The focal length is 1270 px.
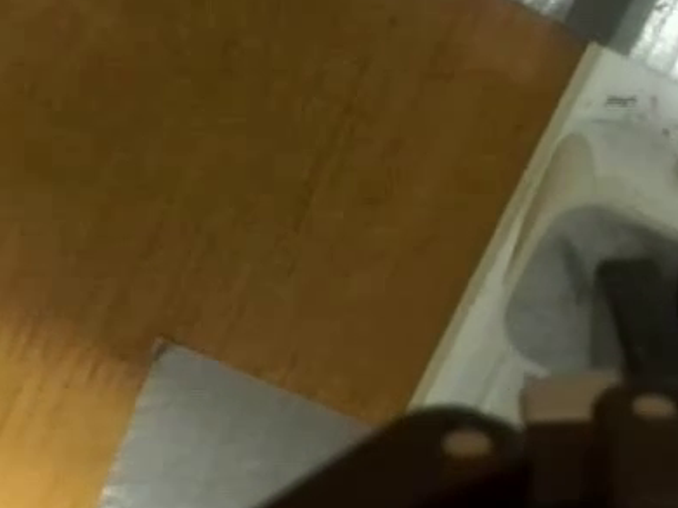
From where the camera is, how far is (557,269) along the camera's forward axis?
0.596 ft

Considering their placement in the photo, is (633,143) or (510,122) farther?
(510,122)

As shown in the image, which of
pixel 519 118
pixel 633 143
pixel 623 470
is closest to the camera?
pixel 623 470

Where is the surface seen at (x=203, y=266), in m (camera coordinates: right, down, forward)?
(-0.025, 0.002, 0.248)

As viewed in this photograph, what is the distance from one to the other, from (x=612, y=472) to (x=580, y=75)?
0.411 feet

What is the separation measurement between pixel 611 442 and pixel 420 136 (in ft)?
0.436

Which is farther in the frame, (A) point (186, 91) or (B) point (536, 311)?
(A) point (186, 91)

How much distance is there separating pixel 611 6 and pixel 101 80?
0.310 ft

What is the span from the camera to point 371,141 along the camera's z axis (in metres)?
0.239

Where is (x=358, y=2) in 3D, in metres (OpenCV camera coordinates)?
(0.004, -0.046, 0.234)

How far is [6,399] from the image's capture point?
25.7cm

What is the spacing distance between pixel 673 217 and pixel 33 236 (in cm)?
12.6

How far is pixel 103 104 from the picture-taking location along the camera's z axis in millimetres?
242

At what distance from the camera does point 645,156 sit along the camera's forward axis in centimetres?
19.9

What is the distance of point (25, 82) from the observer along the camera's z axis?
242 millimetres

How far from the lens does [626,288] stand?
15.7 centimetres

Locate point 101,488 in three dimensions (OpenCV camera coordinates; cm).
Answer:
(-4.7, 4.7, 26.0)

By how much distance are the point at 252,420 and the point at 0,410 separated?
49 millimetres

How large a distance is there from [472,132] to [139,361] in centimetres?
7.9

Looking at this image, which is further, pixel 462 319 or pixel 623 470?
pixel 462 319

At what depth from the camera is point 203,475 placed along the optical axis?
0.258 m

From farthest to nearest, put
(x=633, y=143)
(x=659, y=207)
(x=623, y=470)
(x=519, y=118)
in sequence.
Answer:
(x=519, y=118) → (x=633, y=143) → (x=659, y=207) → (x=623, y=470)

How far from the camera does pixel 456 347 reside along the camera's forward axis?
238mm
